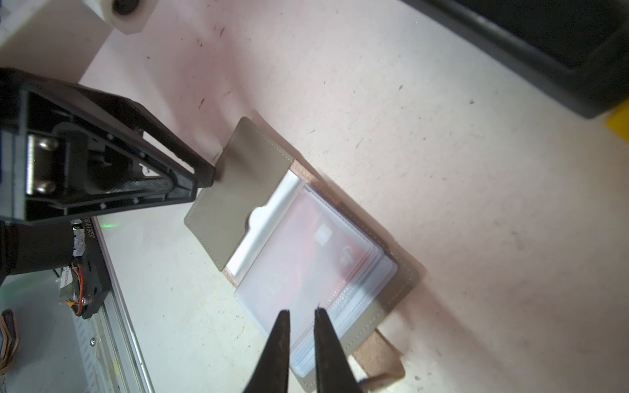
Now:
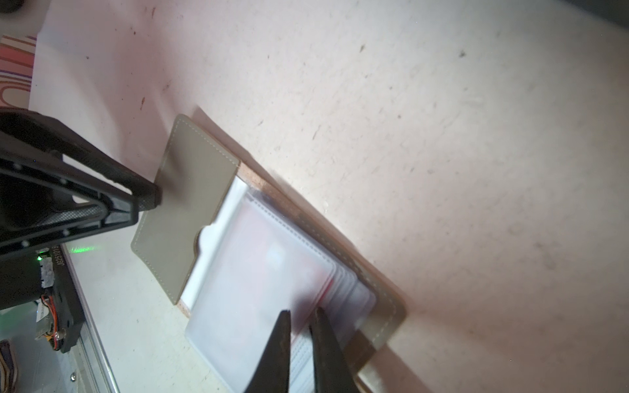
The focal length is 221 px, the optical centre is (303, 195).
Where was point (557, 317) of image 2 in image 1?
[522, 282]
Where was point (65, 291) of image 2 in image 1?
[95, 261]
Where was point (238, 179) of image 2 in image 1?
[290, 172]
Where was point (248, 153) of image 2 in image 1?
[299, 153]
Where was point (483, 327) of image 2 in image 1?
[473, 289]
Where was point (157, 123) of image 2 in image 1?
[215, 121]
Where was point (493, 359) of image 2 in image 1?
[479, 312]
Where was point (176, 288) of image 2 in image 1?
[223, 257]
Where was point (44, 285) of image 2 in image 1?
[75, 254]
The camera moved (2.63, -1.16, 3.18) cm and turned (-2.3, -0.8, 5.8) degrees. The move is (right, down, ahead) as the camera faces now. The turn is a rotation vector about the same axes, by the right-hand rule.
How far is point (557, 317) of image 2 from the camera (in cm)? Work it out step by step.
Match in image 1: (522, 282)
Lens distortion: small, but non-square pixels can throw off triangulation
Estimated depth: about 6.4 cm
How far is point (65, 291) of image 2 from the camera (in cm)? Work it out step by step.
Match in image 1: (95, 261)
Lens distortion: small
Without the rotation = (95, 261) rotated by (2.3, 0.8, -5.8) degrees = (110, 271)
Shift in x = 110 - 65 = 45 px
Pixels from centre = 110 - 303 = -193 px
Depth = (focal length * move right - pixels from centre * move ahead) / shift = (221 * 2.63 - (-193) * 3.18) / 45 = (581.23 - (-613.74)) / 45 = 1194.97 / 45 = 26.6 cm
